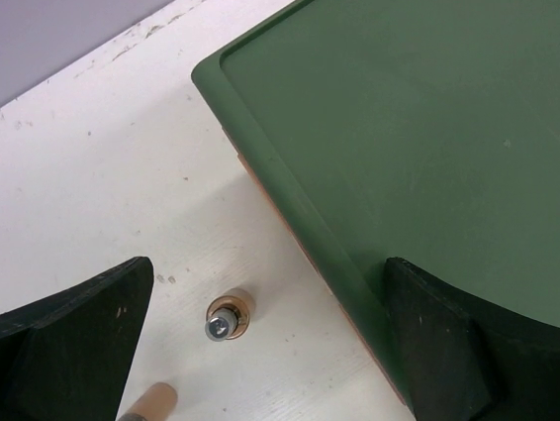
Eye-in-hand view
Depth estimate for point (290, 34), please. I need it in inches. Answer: 6.3
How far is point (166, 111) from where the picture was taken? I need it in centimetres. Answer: 38.4
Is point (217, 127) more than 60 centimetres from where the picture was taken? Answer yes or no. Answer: no
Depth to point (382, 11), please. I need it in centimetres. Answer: 16.0
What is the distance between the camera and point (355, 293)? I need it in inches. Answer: 5.9
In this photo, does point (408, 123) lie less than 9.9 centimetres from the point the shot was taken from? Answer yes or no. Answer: no
